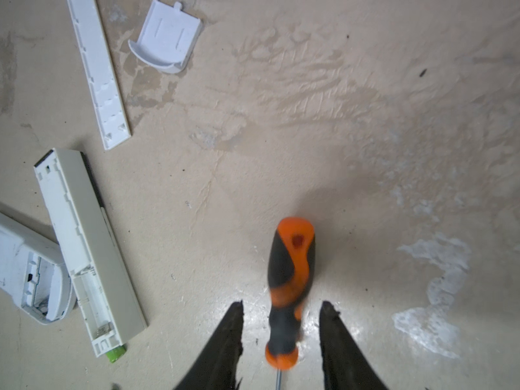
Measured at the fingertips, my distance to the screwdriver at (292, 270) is 22 millimetres.
